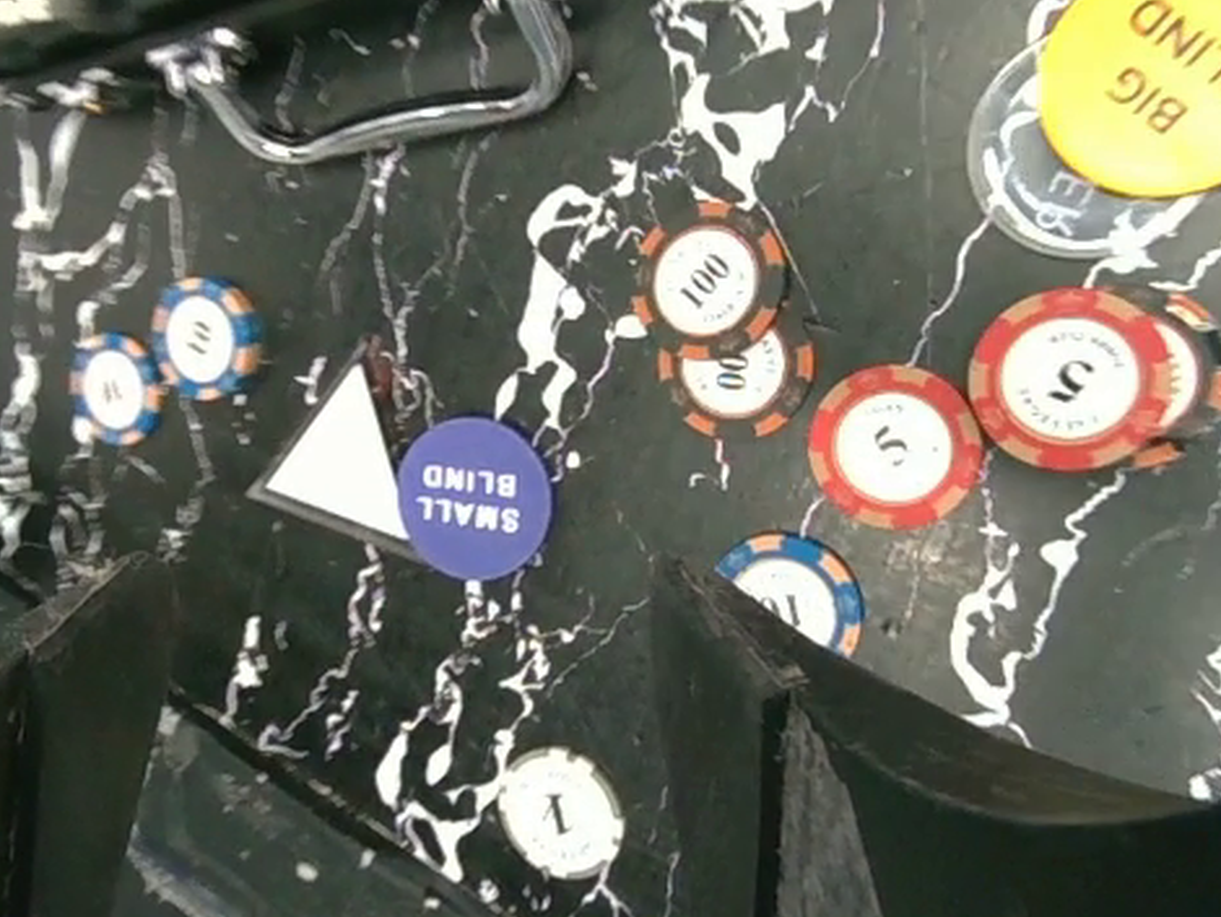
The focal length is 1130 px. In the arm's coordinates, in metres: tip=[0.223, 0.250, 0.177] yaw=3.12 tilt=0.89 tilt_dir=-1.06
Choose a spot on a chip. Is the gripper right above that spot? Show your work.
Chip: pixel (900, 450)
Where the gripper would land: (756, 442)
Gap right in the picture ≈ 0.035 m
Gap up in the picture ≈ 0.001 m
Picture right, in the arm's axes = (cos(yaw), sin(yaw)) = (cos(3.12), sin(3.12)) = (-1.000, 0.022)
Picture up, in the arm's axes = (-sin(yaw), cos(yaw)) = (-0.022, -1.000)
Move = gap right × picture right + gap up × picture up = 0.035 × (-1.000, 0.022) + 0.001 × (-0.022, -1.000) = (-0.035, 0.000) m
New position = tip + move = (0.223, 0.250) + (-0.035, 0.000) = (0.188, 0.250) m
Distance to move = √((-0.035)² + 0.000²) = 0.035 m
Lined up (within 0.02 m)? 0.035 ≥ 0.02, so no
